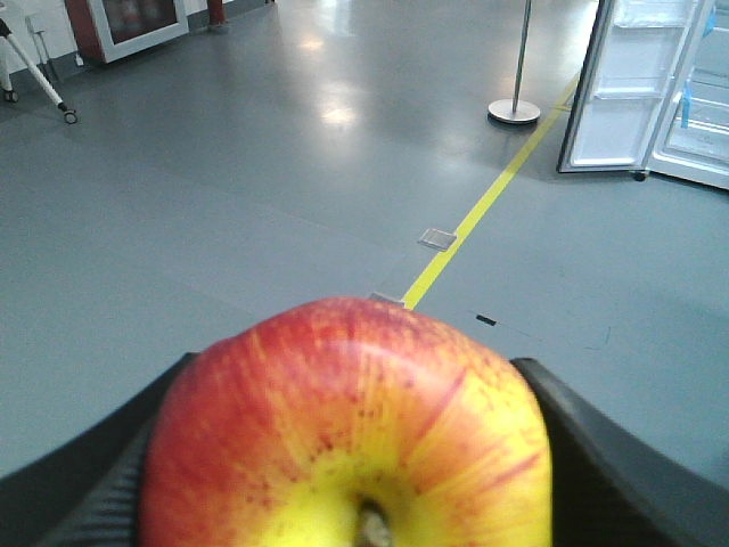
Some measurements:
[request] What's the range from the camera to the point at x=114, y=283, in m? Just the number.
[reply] 1.899
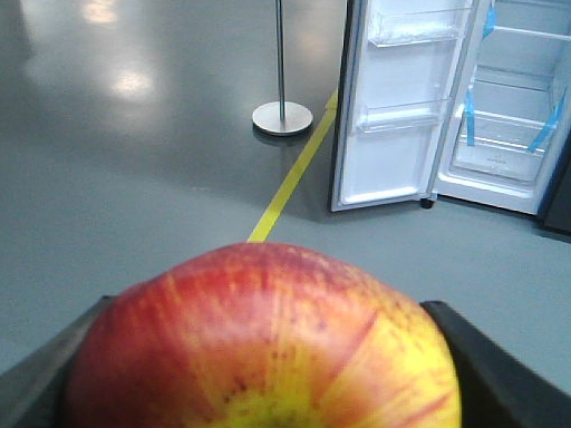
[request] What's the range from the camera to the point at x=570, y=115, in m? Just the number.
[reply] 1.711
